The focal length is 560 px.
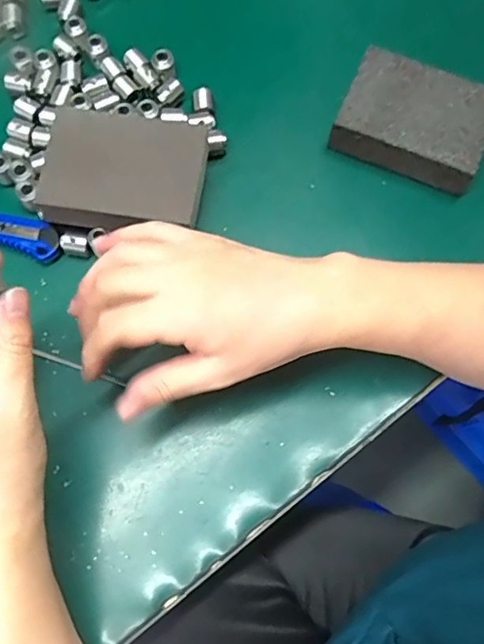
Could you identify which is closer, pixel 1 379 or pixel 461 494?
pixel 1 379

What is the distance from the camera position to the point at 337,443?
34.5 cm

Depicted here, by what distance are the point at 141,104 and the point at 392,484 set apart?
876 millimetres

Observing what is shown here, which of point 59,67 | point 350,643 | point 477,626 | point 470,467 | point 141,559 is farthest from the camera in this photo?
point 470,467

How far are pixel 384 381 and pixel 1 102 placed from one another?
1.128 ft

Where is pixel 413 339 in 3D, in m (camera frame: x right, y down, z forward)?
(0.095, 0.012, 0.312)

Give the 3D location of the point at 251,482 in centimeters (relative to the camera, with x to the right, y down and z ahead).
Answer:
(0.6, 10.0, 33.5)

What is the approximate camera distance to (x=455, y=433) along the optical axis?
1.016 meters

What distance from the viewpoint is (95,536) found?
12.62 inches

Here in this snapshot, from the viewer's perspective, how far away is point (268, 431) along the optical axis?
13.63 inches

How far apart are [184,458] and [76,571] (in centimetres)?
9.2

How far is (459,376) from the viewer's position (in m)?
0.338

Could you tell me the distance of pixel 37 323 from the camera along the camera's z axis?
366 mm

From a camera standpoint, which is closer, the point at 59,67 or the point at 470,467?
the point at 59,67

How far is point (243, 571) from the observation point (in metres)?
0.398

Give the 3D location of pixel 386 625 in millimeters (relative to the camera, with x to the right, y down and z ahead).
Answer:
(73, 154, 267)

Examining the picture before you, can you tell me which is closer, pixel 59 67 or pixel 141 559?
pixel 141 559

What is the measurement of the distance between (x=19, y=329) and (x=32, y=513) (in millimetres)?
88

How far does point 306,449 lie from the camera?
342mm

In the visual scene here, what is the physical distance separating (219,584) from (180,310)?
0.722 ft

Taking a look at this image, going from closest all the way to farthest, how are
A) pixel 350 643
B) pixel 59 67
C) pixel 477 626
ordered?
1. pixel 477 626
2. pixel 350 643
3. pixel 59 67

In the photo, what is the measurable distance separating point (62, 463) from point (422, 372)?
0.233 m

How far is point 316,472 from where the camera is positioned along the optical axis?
33.6cm
